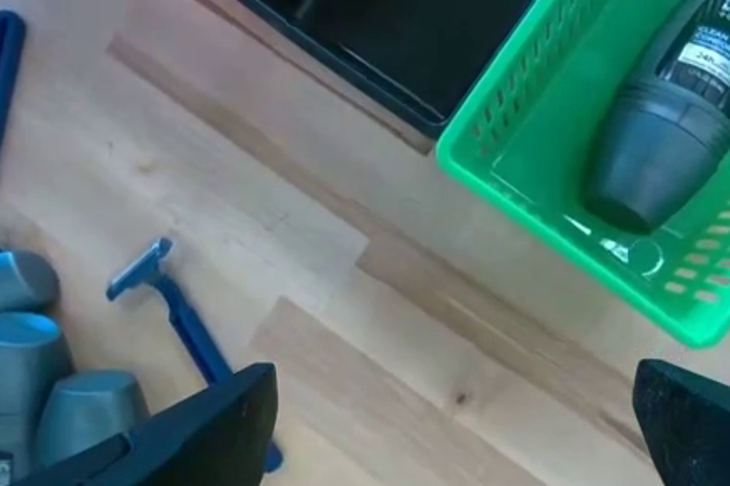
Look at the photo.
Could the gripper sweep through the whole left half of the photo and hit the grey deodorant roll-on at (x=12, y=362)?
yes
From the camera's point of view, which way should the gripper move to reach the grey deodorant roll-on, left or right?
left
